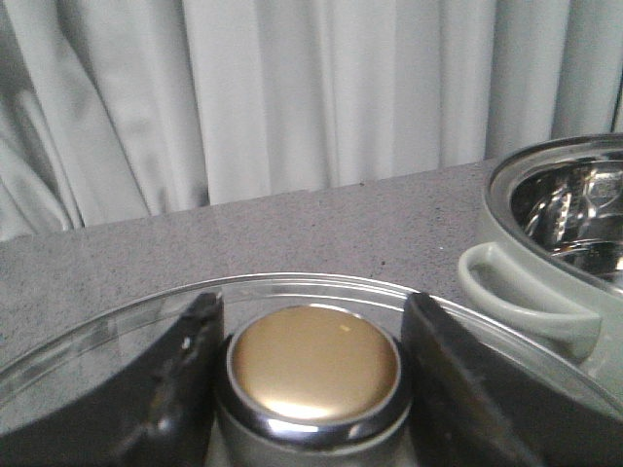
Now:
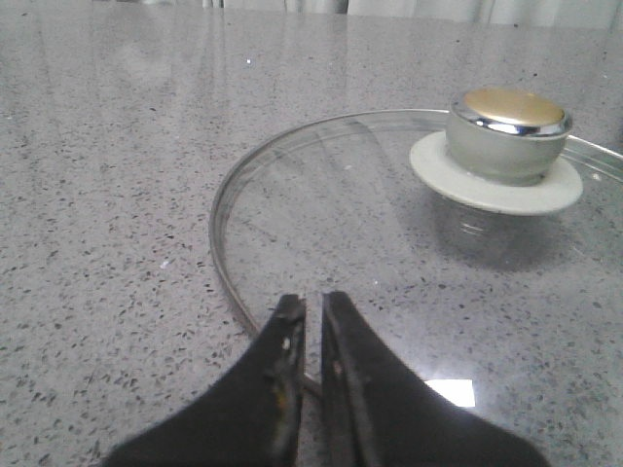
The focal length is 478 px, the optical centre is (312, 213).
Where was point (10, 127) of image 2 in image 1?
out of view
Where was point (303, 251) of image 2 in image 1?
out of view
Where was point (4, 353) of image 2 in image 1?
out of view
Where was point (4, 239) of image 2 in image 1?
out of view
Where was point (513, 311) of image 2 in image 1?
out of view
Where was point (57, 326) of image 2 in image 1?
out of view
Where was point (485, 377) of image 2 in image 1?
out of view
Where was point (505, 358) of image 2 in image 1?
out of view
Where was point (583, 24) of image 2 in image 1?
[417, 169]
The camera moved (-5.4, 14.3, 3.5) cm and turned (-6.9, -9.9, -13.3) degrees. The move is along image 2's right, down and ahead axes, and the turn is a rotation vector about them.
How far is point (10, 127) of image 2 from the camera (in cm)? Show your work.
Same point in image 1: out of view, so can't triangulate
Depth ~ 29.6 cm
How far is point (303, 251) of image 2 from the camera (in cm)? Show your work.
Same point in image 1: out of view, so can't triangulate
Depth ~ 21.1 cm
